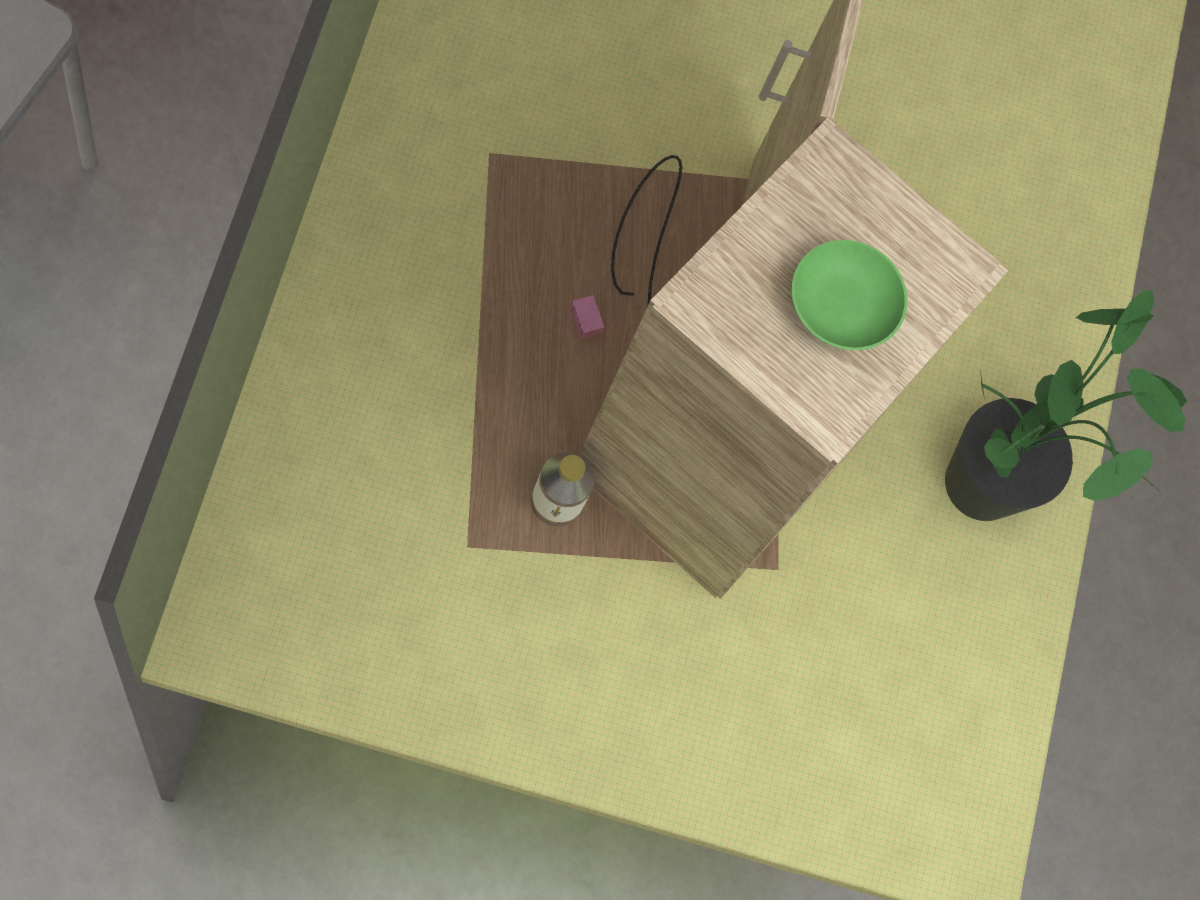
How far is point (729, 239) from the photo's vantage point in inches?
79.90

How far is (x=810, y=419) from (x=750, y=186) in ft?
2.293

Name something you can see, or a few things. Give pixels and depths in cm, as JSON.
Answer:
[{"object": "block", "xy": [587, 316], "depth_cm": 255.1}, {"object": "bottle", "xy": [562, 489], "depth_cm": 237.6}]

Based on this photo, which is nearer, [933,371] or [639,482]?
[639,482]

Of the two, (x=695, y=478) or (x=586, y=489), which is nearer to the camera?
(x=695, y=478)

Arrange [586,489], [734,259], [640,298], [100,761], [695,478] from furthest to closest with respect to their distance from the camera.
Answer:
[100,761] > [640,298] > [586,489] > [695,478] > [734,259]

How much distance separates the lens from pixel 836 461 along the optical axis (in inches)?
77.60

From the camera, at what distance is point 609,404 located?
7.412 feet

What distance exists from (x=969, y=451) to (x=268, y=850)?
1.385m

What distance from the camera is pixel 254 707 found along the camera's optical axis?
235.3 cm

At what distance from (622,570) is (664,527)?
0.293ft

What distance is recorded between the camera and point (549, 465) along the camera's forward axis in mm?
2390

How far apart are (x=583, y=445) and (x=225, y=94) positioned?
1.489 m

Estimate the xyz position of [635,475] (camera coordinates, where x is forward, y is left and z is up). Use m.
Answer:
(2.365, -0.042, -0.030)

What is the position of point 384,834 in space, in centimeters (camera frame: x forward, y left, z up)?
(324.0, 34.6, -61.8)

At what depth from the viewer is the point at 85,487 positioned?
334.2cm

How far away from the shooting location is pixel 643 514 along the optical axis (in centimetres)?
244.2

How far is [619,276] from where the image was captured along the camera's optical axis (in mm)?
2598
